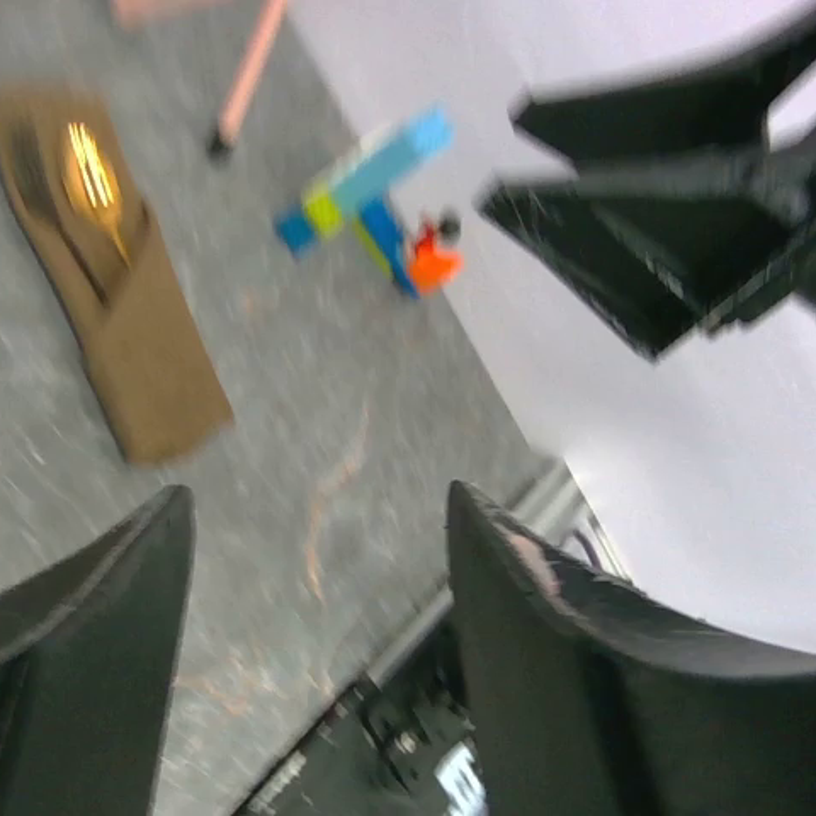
### Looking at this picture, how long is the case?
[1] 52.2 cm
[2] 11.7 cm
[3] 24.7 cm
3

### What's the depth of the spoon in this frame?
[1] 45.9 cm
[2] 73.8 cm
1

### Depth to the case, please.
[1] 44.1 cm
[2] 28.4 cm
1

